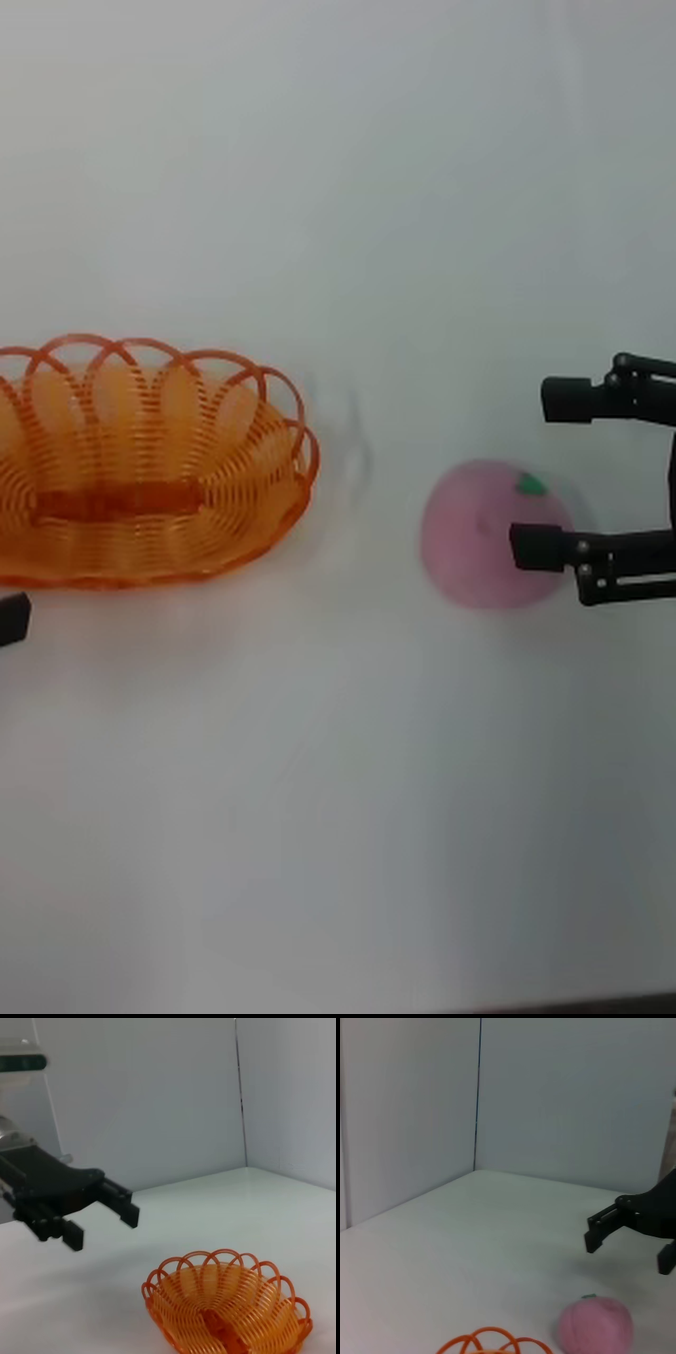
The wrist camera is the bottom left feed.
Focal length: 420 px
1. Between the basket located at 226,1308 and the point at 327,1256, how far is it, in inches?
6.2
2. Could you check if the basket located at 226,1308 is closer to the camera than 6 in? (yes/no)
no
3. How much is the distance from the point at 195,1072 to the point at 174,1170, in inches?
7.9
